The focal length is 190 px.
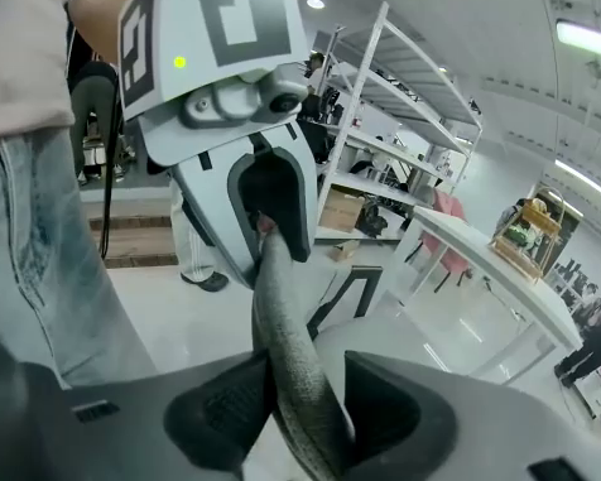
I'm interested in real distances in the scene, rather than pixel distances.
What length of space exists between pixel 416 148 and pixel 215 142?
6.71 meters

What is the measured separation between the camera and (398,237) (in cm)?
212.8

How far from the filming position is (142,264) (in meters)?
1.02

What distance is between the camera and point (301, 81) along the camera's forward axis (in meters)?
0.10

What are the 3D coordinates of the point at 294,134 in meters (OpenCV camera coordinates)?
(-0.005, -0.083, 0.140)

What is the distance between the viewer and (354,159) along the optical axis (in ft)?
15.46

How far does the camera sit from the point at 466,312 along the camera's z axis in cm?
143.5

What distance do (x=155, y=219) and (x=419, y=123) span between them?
2571 millimetres

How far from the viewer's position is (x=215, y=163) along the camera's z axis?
103 millimetres

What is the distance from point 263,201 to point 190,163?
8.7cm

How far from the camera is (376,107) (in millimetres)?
1734

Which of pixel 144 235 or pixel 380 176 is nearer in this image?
pixel 144 235

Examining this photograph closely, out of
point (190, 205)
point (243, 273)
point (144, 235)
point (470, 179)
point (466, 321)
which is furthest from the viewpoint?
point (470, 179)

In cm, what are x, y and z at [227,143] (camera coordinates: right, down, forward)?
(-4.4, -5.9, 10.6)

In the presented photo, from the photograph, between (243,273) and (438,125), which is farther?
(438,125)

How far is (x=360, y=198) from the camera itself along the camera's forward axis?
1.60 m

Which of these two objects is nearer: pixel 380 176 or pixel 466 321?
pixel 466 321

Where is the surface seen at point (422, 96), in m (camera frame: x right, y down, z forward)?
(1.453, -1.805, 1.783)

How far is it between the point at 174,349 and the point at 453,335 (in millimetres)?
1900

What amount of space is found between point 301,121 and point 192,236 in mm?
1167

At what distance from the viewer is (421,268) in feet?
6.50

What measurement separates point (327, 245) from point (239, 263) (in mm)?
1724

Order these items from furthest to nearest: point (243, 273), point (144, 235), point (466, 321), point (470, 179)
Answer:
point (470, 179) → point (466, 321) → point (144, 235) → point (243, 273)
